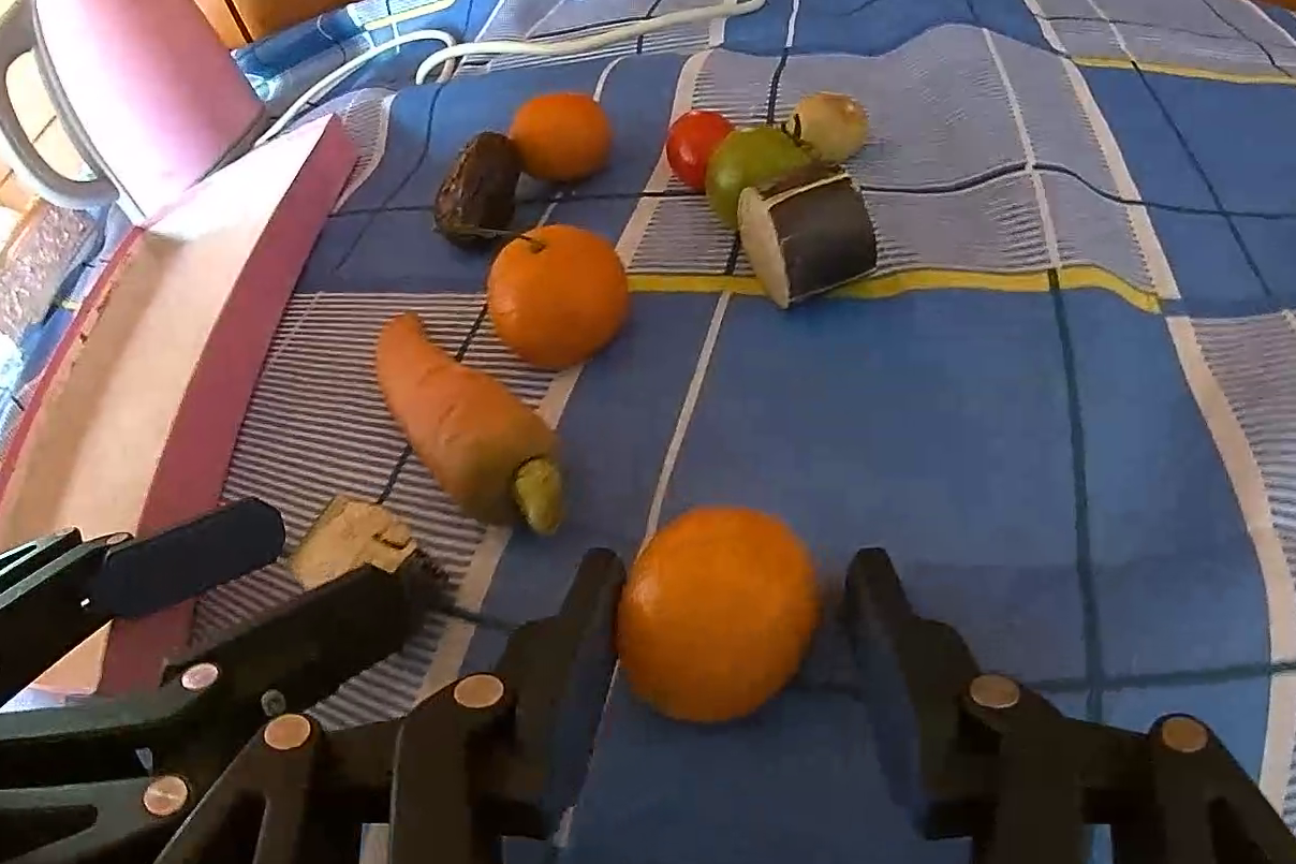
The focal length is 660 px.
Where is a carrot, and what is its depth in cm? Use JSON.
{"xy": [483, 445], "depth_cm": 13.4}
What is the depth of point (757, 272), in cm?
18.0
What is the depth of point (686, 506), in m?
0.144
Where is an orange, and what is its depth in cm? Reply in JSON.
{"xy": [722, 596], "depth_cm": 9.8}
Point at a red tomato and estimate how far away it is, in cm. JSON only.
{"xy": [697, 131], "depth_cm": 21.0}
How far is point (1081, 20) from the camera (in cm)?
26.1
